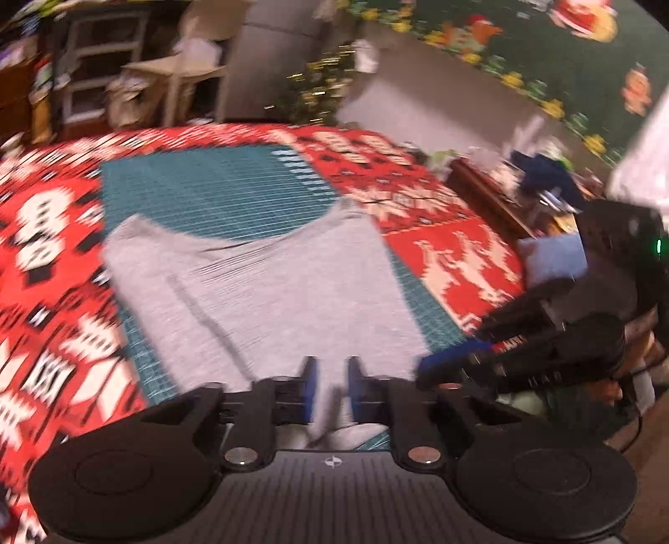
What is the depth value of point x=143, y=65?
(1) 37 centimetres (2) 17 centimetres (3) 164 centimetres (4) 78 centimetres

(4) 78 centimetres

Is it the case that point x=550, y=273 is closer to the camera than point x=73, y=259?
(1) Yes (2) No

(2) No

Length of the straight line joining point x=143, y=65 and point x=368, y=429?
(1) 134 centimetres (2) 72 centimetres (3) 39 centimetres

(1) 134 centimetres

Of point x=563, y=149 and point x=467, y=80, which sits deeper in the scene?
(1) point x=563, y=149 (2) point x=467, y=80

(2) point x=467, y=80

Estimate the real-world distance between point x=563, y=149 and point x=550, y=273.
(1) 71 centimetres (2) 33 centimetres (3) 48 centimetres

(1) 71 centimetres

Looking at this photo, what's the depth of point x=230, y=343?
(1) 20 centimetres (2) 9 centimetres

(1) 20 centimetres

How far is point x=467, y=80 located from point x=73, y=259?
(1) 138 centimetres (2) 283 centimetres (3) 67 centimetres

(1) 138 centimetres

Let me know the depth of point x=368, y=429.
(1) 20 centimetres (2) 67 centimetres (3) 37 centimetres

(1) 20 centimetres

